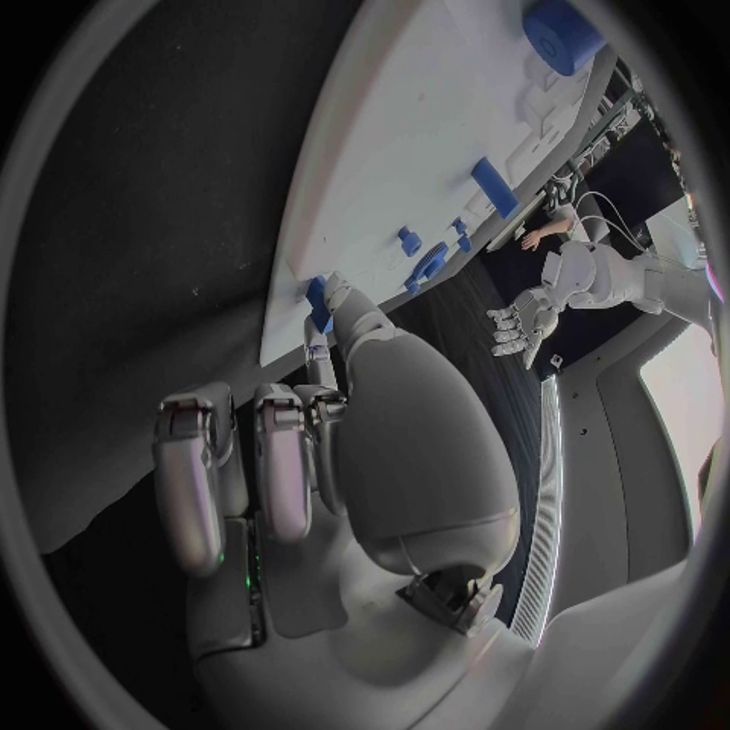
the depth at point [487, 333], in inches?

It's roughly 61.9 inches from the lens.

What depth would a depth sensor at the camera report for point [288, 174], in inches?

I'd estimate 2.6 inches.

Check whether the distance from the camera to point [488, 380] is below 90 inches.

yes

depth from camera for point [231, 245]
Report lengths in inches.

About 2.9 inches from the camera.

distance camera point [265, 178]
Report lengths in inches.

I'd say 2.4 inches.

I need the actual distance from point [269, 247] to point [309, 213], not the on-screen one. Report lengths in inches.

That's roughly 1.3 inches.

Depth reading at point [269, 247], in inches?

The camera is 3.6 inches from point [269, 247].

